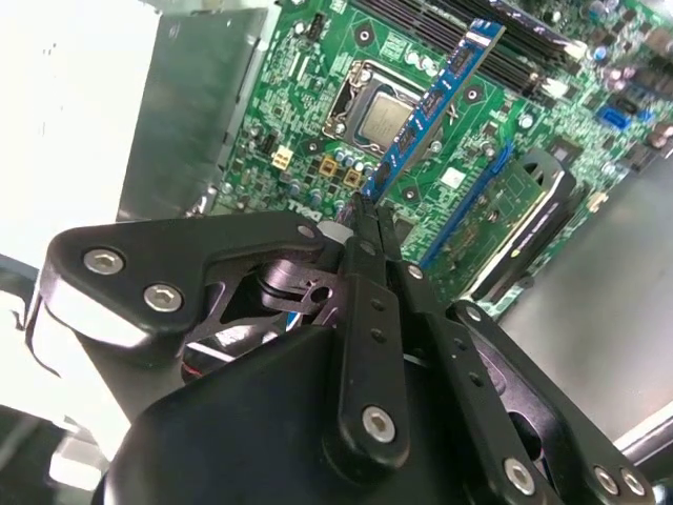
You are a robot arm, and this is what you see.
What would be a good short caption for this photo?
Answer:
Robot gripper holding a blue memory module
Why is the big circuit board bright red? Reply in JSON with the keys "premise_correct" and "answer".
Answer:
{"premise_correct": false, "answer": "The big circuit board is green, not red."}
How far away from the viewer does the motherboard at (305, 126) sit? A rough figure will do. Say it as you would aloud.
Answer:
two hundred seventy-five millimetres
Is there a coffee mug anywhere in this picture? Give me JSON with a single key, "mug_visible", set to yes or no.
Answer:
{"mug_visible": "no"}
